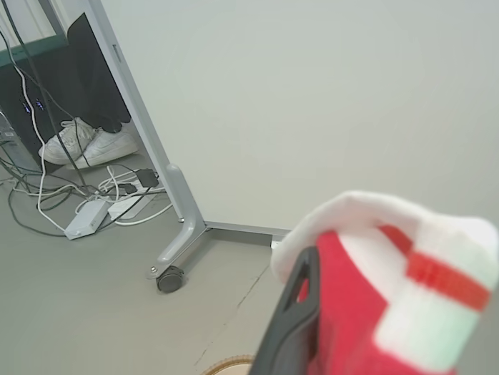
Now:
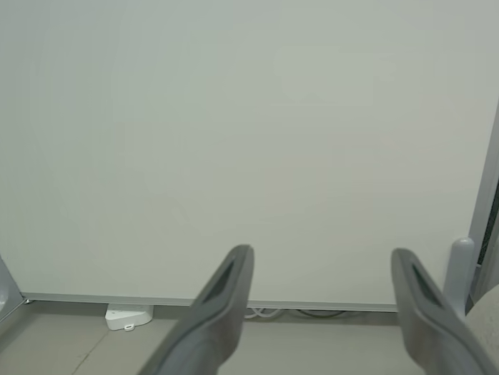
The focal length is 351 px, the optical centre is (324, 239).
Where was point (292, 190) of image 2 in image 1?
[469, 126]
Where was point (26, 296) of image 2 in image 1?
[207, 224]
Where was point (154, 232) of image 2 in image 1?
[320, 171]
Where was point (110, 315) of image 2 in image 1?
[274, 245]
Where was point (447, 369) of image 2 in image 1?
on the gripper
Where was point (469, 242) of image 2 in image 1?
out of view
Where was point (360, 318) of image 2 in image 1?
out of view
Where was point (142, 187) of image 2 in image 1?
[314, 125]
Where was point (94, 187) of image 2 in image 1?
[270, 126]
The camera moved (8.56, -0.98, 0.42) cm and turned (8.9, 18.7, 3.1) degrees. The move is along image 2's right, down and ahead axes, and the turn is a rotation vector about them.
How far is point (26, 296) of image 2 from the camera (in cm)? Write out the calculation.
Match in image 1: (207, 224)
Lens distortion: too large to triangulate
Depth: about 76.7 cm
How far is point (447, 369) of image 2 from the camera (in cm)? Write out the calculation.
Match in image 1: it moves with the camera, so can't triangulate
Depth: about 7.0 cm
